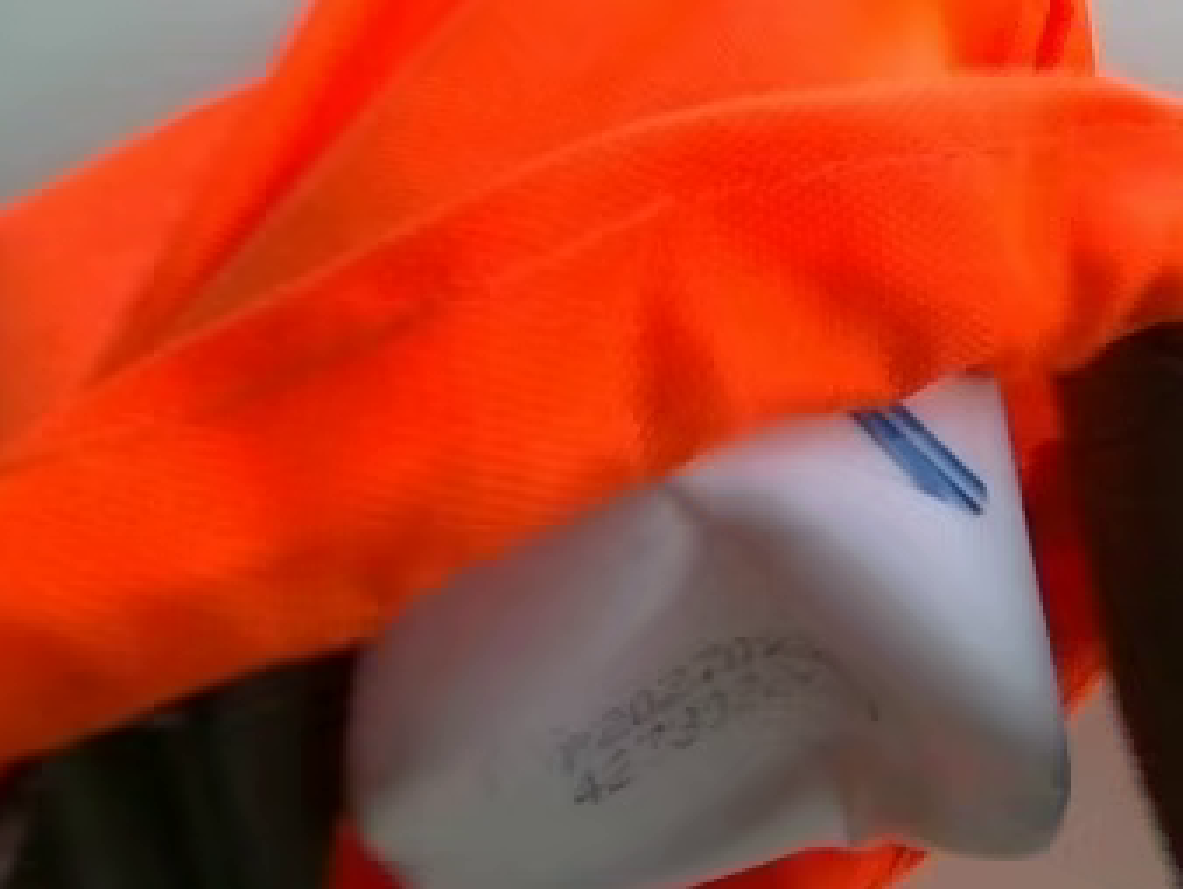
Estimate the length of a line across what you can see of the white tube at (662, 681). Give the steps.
Real size ≈ 3.8 cm
Endpoints: (347, 744), (1040, 606)
Size in pixels = √((1040 − 347)² + (744 − 606)²) = 707 px
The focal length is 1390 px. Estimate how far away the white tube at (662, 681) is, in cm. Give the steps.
Depth = focal length × real size / size in pixels = 1390 × 3.8 / 707 = 7.5 cm
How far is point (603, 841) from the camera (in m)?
0.08
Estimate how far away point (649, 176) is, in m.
0.07
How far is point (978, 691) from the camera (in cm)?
6.9
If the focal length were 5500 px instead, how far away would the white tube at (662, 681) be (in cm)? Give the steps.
Depth = focal length × real size / size in pixels = 5500 × 3.8 / 707 = 29.6 cm
